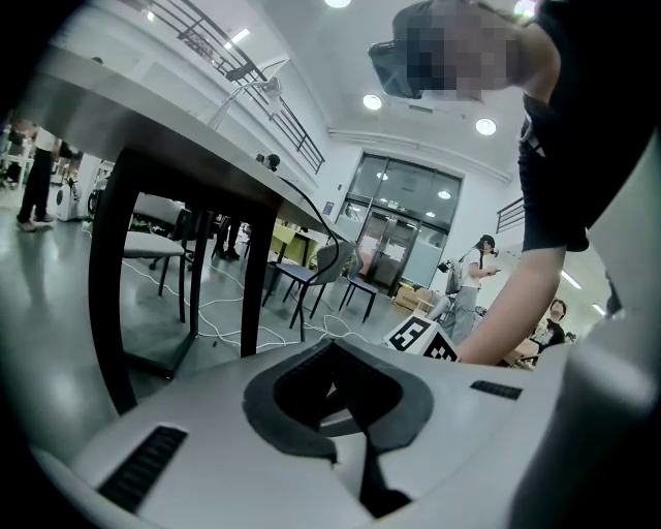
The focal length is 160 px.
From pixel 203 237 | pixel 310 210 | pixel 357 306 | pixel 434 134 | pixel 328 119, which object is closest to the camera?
pixel 310 210

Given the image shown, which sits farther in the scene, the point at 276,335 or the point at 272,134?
the point at 272,134

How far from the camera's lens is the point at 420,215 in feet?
14.060

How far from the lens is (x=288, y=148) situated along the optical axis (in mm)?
3300

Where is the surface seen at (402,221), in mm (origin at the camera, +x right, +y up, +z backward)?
(2205, 1309, -4465)

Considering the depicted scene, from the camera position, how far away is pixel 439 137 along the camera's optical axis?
3.392 meters

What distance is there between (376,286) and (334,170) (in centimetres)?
416.2

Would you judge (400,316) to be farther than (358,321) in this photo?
Yes

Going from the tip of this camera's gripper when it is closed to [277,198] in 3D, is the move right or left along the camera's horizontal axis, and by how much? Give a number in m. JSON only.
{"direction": "left", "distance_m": 0.076}

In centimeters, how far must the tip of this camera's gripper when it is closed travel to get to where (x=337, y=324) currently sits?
154.6

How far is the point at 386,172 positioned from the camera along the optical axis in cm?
467.6

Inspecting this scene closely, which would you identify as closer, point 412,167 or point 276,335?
point 276,335

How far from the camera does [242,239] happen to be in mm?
3752

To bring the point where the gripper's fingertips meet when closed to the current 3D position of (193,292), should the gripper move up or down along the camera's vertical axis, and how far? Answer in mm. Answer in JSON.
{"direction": "down", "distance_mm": 75}

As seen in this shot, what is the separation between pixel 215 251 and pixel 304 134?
4192 mm

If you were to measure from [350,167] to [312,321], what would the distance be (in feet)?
16.954

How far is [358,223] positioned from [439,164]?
322.5 cm

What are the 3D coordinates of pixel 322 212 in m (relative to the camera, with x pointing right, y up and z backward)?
(-0.250, 1.734, -5.065)

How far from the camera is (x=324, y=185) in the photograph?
507.1cm

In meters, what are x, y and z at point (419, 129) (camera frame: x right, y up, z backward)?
(2.759, 4.156, -3.543)

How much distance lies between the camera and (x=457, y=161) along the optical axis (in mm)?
3517

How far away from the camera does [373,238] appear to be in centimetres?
476.7

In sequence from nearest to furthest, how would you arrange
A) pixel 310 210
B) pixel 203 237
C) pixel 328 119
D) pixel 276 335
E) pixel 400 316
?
1. pixel 310 210
2. pixel 203 237
3. pixel 276 335
4. pixel 400 316
5. pixel 328 119

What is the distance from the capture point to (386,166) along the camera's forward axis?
15.325 ft

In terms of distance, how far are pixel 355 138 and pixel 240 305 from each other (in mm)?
5871

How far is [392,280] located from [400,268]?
433 millimetres

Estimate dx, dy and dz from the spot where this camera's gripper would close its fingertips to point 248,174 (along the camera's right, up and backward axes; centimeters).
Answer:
(-8.1, 13.4, -1.0)
